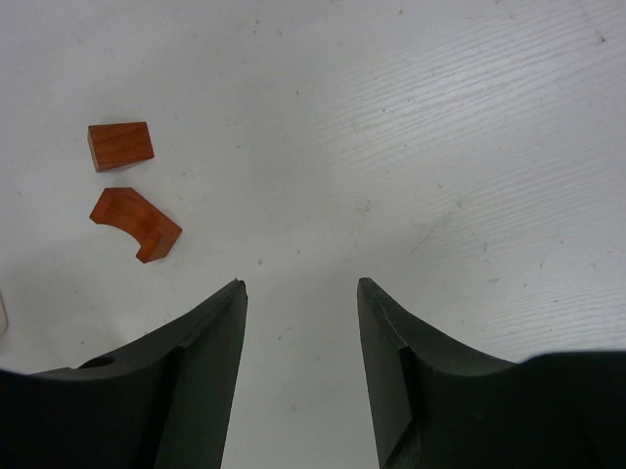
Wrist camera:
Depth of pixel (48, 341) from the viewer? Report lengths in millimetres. 364 millimetres.
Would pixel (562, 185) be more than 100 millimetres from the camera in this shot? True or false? True.
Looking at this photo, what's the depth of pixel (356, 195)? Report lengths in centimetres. 28.1 centimetres.
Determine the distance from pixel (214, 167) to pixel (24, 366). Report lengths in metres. 0.285 metres.
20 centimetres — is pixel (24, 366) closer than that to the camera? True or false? False.
